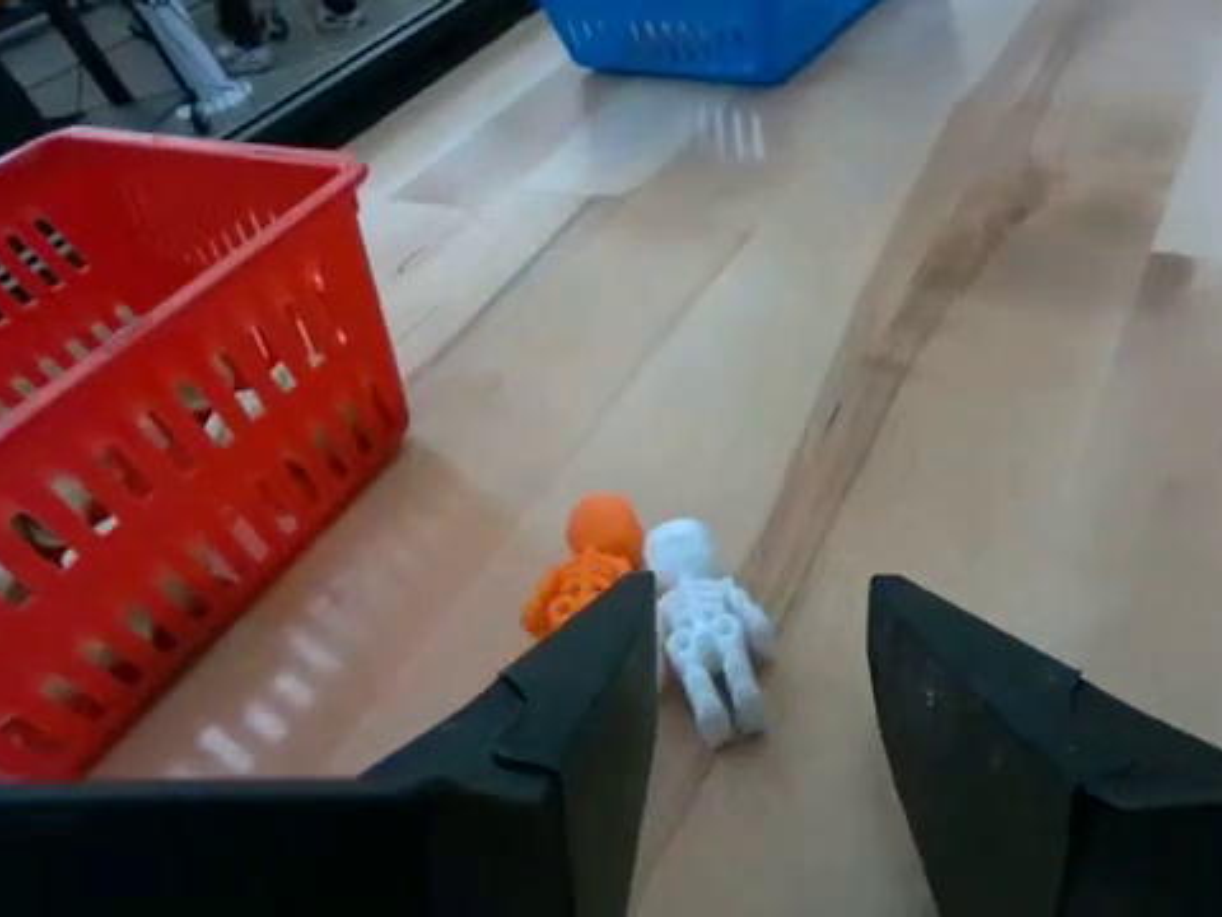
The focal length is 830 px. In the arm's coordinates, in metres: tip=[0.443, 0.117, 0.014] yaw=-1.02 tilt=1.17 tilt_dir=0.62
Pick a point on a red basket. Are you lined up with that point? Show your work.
Red basket: at (136, 398)
Spot straight below the gripper: (780, 681)
Offset right in the picture ≈ -0.086 m
Offset up in the picture ≈ 0.027 m
Picture right, in the arm's axes = (cos(yaw), sin(yaw)) = (cos(-1.02), sin(-1.02)) = (0.523, -0.852)
Picture up, in the arm's axes = (-sin(yaw), cos(yaw)) = (0.852, 0.523)
Move = offset right · picture right + offset up · picture up = -0.086 · (0.523, -0.852) + 0.027 · (0.852, 0.523) = (-0.022, 0.087) m
New position = tip + move = (0.443, 0.117) + (-0.022, 0.087) = (0.421, 0.204) m
Length of the move = √((-0.022)² + 0.087²) = 0.090 m
Lined up (within 0.02 m)? 0.090 ≥ 0.02, so no
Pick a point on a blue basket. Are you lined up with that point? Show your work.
Blue basket: at (701, 39)
Spot straight below the gripper: (780, 681)
Offset right in the picture ≈ -0.005 m
Offset up in the picture ≈ 0.214 m
Picture right, in the arm's axes = (cos(yaw), sin(yaw)) = (cos(-1.02), sin(-1.02)) = (0.523, -0.852)
Picture up, in the arm's axes = (-sin(yaw), cos(yaw)) = (0.852, 0.523)
Move = offset right · picture right + offset up · picture up = -0.005 · (0.523, -0.852) + 0.214 · (0.852, 0.523) = (0.180, 0.116) m
New position = tip + move = (0.443, 0.117) + (0.180, 0.116) = (0.623, 0.233) m
Length of the move = √(0.180² + 0.116²) = 0.214 m
Lined up (within 0.02 m)? 0.214 ≥ 0.02, so no
